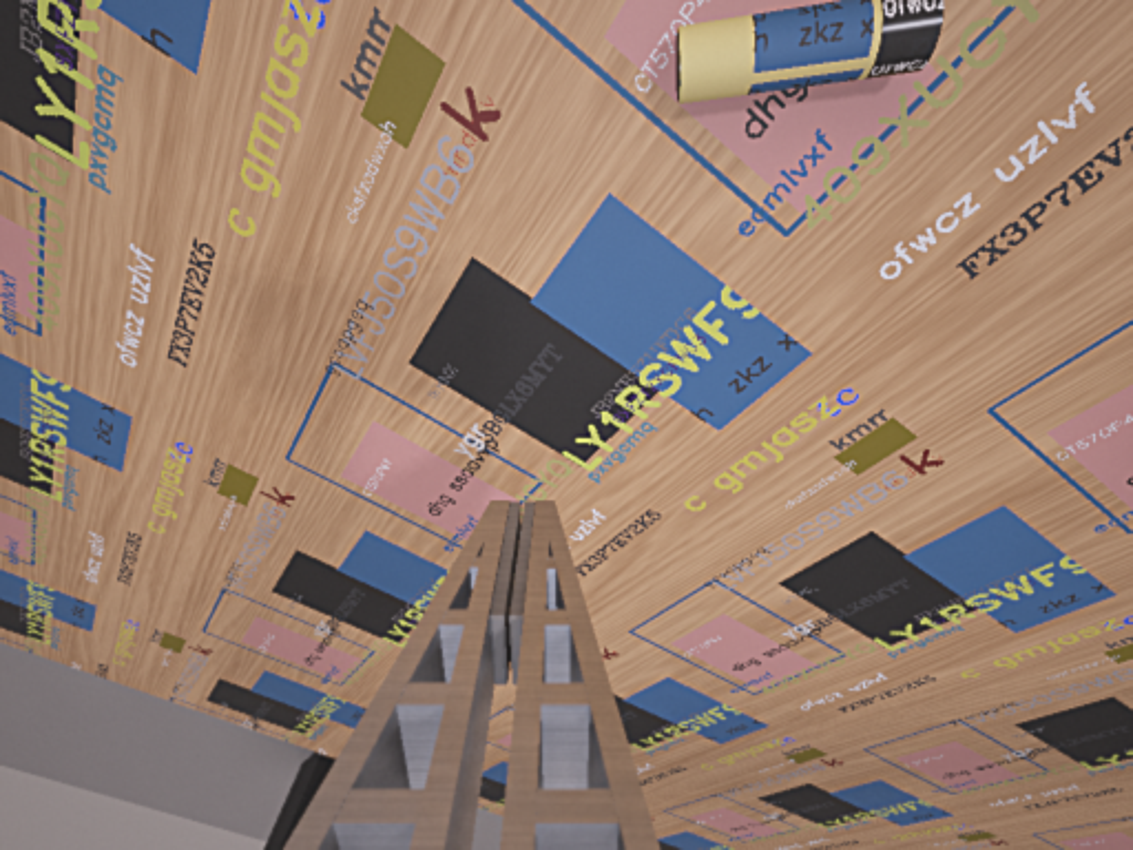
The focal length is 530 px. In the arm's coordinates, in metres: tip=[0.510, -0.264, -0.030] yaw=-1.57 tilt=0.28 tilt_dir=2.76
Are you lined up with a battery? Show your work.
Battery: at (804, 47)
Spot straight below the gripper: (559, 368)
Error right in the image ≈ 0.052 m
Error up in the image ≈ 0.088 m
Image right, in the arm's axes = (cos(yaw), sin(yaw)) = (cos(-1.57), sin(-1.57)) = (0.001, -1.000)
Image up, in the arm's axes = (-sin(yaw), cos(yaw)) = (1.000, 0.001)
Move = error right · image right + error up · image up = 0.052 · (0.001, -1.000) + 0.088 · (1.000, 0.001) = (0.088, -0.052) m
Goal = tip + move = (0.510, -0.264) + (0.088, -0.052) = (0.598, -0.316) m
Length of the move = √(0.088² + (-0.052)²) = 0.102 m
Lined up (within 0.02 m)? 0.102 ≥ 0.02, so no
